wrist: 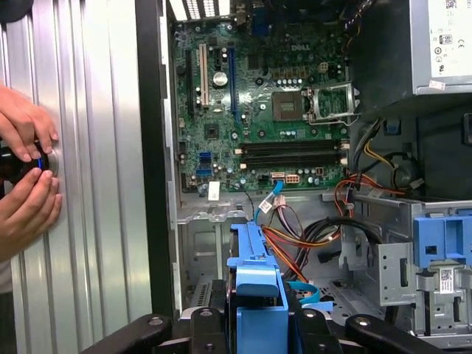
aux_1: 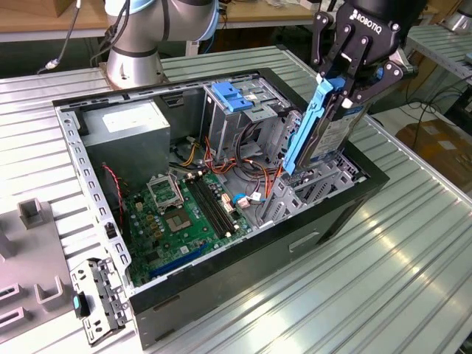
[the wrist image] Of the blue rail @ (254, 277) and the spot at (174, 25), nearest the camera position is the blue rail @ (254, 277).
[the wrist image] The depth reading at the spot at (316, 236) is 388mm.
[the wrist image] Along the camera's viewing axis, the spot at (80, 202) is 440mm out.
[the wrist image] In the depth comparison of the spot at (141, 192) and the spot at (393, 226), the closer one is the spot at (393, 226).
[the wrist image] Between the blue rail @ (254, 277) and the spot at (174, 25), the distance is 402mm.
